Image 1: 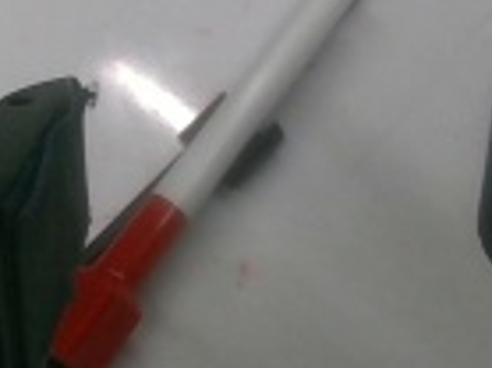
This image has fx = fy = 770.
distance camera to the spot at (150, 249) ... 6.5 inches.
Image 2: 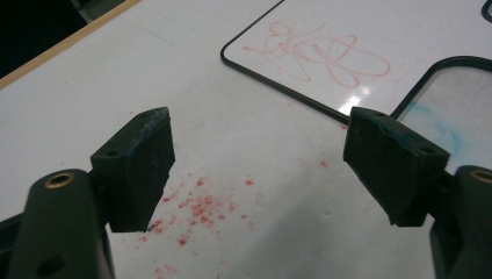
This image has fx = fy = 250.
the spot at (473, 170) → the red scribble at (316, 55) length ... 5.8 inches.
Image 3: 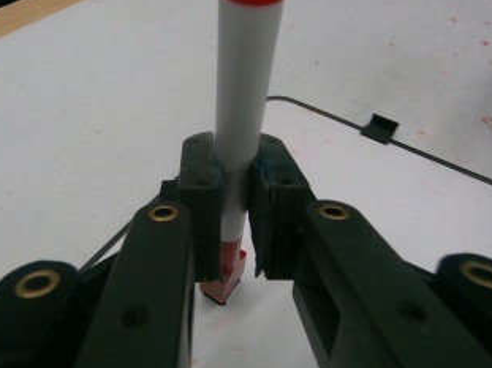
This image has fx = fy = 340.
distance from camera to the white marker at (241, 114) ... 3.3 inches.
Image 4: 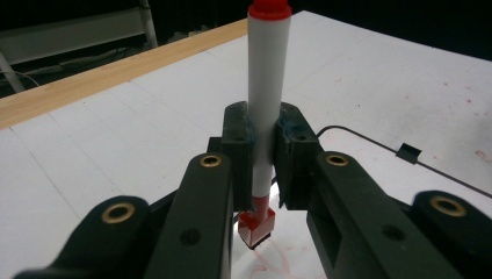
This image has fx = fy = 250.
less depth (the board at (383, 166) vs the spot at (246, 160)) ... The spot at (246, 160).
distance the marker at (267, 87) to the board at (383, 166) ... 6.7 inches.
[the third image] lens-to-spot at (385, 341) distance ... 2.0 inches.
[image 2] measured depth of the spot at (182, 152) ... 7.1 inches.
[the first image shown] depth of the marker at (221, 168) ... 6.9 inches.
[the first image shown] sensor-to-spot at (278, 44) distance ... 7.4 inches.
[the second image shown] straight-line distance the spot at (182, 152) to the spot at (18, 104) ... 9.4 inches.
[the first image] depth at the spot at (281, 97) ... 7.3 inches.
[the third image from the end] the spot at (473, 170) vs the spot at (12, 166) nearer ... The spot at (473, 170).
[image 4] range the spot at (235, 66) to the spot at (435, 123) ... 9.5 inches.
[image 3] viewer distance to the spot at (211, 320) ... 5.3 inches.
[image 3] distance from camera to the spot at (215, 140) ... 3.7 inches.
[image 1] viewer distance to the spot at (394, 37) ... 7.8 inches.
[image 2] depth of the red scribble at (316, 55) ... 7.8 inches.
